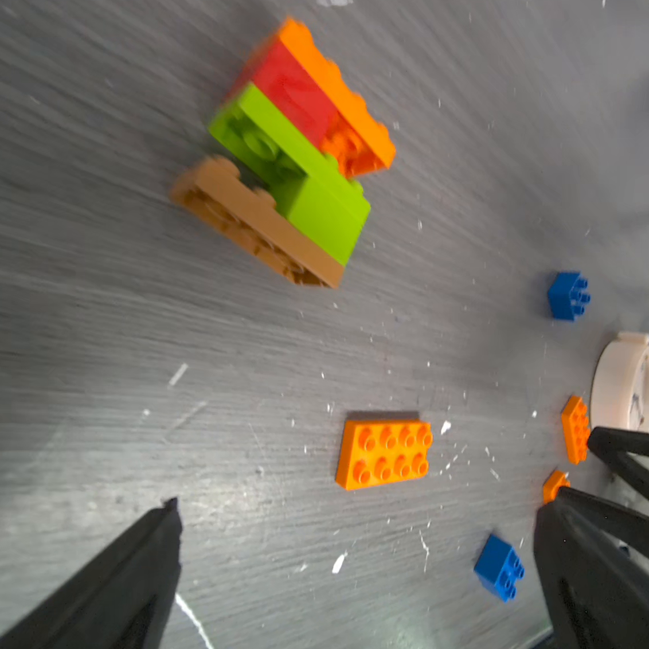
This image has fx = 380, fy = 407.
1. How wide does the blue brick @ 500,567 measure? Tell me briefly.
Edge to edge, the blue brick @ 500,567 spans 0.040 m.
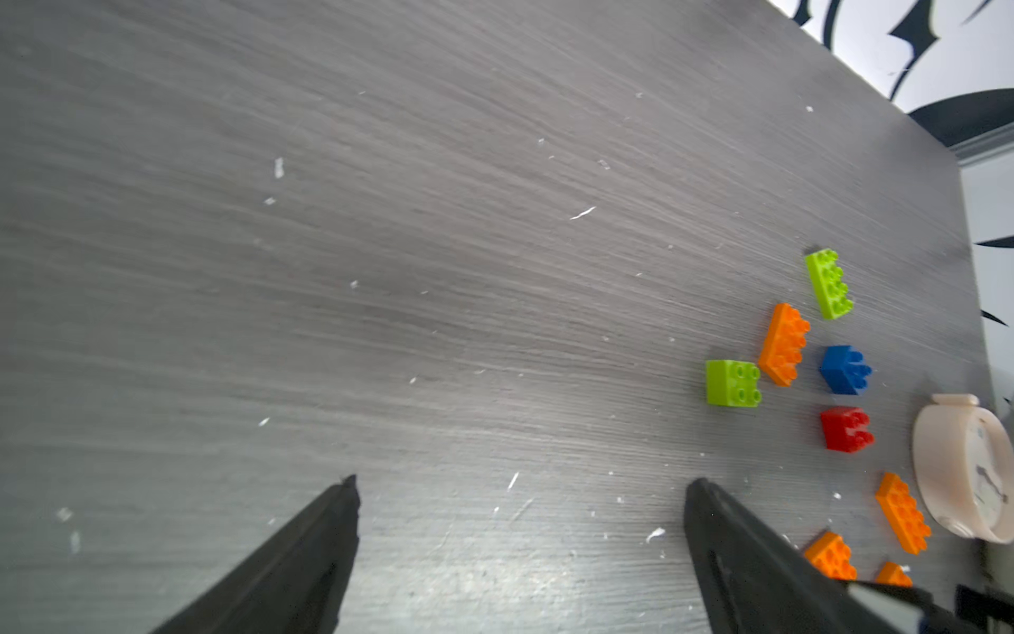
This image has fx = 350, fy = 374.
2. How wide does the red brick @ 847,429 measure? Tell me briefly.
Edge to edge, the red brick @ 847,429 spans 0.040 m.
